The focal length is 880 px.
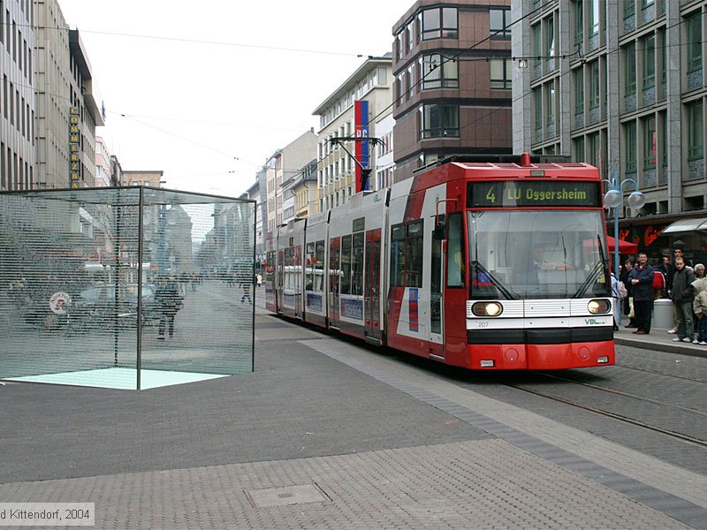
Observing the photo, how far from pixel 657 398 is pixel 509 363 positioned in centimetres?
195

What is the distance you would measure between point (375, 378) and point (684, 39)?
24.1 meters

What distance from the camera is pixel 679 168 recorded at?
3245 cm

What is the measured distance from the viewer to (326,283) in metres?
21.9

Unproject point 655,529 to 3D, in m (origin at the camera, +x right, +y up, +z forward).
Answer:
(1.80, -1.58, 5.26)

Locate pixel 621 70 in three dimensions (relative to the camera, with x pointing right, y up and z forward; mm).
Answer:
(11044, 8024, 36255)

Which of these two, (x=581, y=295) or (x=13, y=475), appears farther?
(x=581, y=295)

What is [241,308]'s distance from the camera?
13623mm

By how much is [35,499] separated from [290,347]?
1288 centimetres

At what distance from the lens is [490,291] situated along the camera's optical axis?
11.9 m

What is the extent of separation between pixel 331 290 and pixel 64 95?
51.6m

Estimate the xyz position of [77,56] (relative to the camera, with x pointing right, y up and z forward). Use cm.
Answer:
(-2426, 1828, 7704)

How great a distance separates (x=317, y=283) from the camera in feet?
76.0

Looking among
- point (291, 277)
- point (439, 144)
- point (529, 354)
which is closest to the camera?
point (529, 354)

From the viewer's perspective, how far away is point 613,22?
3622cm

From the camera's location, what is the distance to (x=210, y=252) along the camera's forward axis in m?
13.2

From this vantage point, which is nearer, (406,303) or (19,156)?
(406,303)

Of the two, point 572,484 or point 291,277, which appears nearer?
point 572,484

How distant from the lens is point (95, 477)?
694 centimetres

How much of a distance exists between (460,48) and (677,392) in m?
46.9

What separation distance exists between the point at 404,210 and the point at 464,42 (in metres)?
42.9

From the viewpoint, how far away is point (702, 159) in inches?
1233

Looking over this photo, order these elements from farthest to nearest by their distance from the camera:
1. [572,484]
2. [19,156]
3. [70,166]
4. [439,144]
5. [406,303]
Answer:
[70,166] → [439,144] → [19,156] → [406,303] → [572,484]
